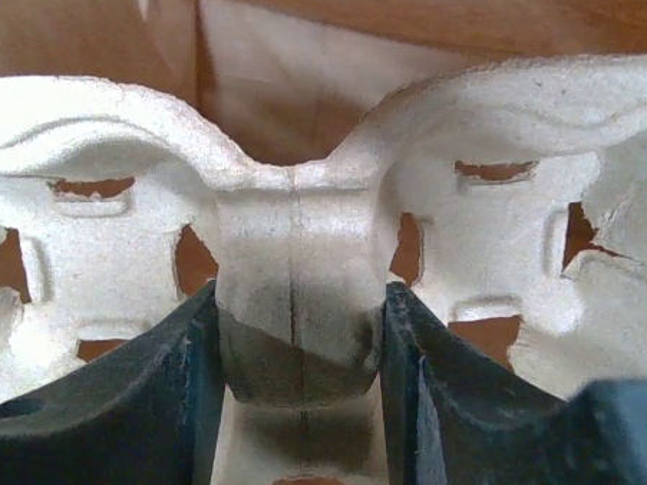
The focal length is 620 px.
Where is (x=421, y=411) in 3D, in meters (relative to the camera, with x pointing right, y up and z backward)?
(0.013, -0.022, -0.083)

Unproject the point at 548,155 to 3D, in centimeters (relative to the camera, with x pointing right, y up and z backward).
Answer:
(4.4, 1.7, -11.9)

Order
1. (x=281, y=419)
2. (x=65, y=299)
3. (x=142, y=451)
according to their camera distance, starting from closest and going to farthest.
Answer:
(x=142, y=451)
(x=281, y=419)
(x=65, y=299)

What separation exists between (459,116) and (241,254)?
4.7cm

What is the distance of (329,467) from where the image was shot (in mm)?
133

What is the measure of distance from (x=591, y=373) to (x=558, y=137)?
0.219 ft

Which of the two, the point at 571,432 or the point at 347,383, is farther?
the point at 347,383

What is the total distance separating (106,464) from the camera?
0.214 ft

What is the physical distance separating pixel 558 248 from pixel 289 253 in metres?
0.073

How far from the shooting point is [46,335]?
0.533 ft

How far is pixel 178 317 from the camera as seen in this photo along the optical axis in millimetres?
118

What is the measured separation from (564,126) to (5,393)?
0.472 feet

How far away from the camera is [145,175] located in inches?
5.63

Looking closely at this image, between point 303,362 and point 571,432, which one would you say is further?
point 303,362

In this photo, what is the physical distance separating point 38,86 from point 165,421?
0.205 ft

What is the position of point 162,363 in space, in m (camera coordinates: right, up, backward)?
(-0.024, -0.018, -0.092)

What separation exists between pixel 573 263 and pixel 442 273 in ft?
0.113

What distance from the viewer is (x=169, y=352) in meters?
0.097

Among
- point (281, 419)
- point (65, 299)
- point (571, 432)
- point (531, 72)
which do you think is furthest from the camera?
point (65, 299)

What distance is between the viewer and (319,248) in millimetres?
115

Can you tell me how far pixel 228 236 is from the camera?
0.378 ft

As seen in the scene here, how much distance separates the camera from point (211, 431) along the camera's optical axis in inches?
4.80

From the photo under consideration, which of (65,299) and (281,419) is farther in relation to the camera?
(65,299)
